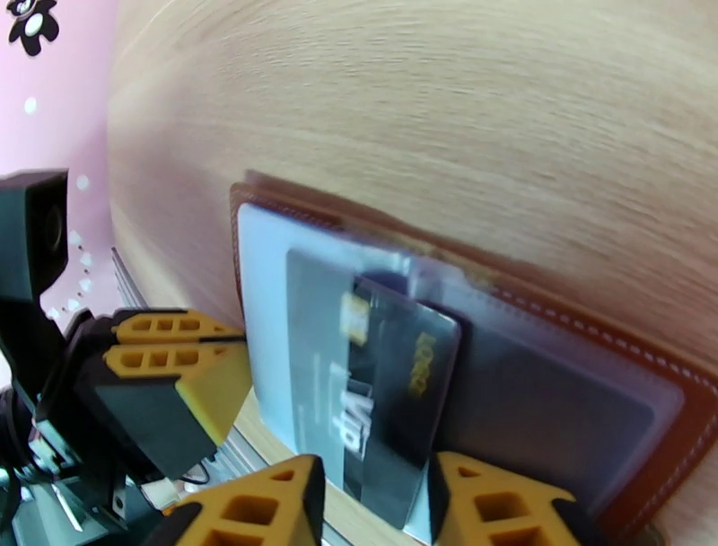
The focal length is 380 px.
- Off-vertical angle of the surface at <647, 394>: 90 deg
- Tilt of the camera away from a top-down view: 48 deg
